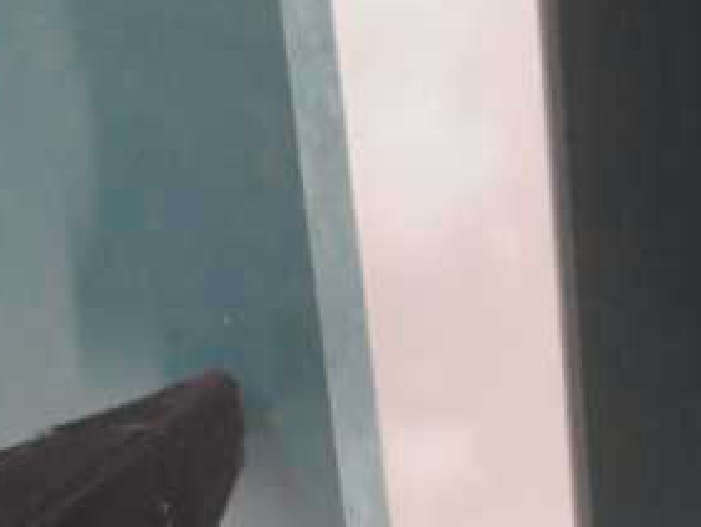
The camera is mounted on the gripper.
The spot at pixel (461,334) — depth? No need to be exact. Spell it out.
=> Twelve centimetres.
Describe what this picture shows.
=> A blurry close-up shows a dark pointed tip at the lower left in front of a bluish-green panel, with a pale pinkish band and a dark strip to its right.
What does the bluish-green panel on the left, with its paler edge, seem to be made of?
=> Glass or clear plastic
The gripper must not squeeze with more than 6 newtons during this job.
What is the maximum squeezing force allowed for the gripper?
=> The gripper may squeeze with at most 6 newtons.
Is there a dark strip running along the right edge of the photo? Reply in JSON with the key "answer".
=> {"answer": "yes"}
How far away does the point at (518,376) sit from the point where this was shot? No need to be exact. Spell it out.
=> Twelve centimetres.
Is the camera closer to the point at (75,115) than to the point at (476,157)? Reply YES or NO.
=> NO.
